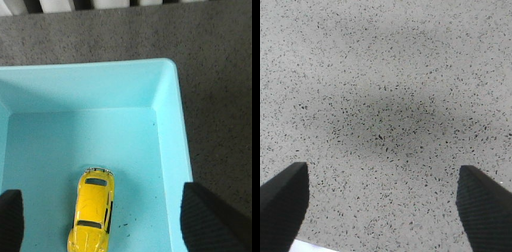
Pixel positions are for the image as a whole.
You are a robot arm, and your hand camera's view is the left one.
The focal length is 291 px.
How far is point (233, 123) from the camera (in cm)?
43.4
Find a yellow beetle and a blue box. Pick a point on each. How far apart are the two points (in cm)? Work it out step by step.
Yellow beetle: at (93, 215), depth ≈ 34.0 cm
Blue box: at (178, 119), depth ≈ 32.4 cm
Gap in the image plane ≈ 14.7 cm
Depth gap = 34.0 - 32.4 = 1.6 cm
Straight-line distance = sqrt(gap in the image plane^2 + depth gap^2) = sqrt(14.7^2 + 1.6^2) = 14.8 cm
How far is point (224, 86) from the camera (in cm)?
46.0
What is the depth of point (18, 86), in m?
0.370
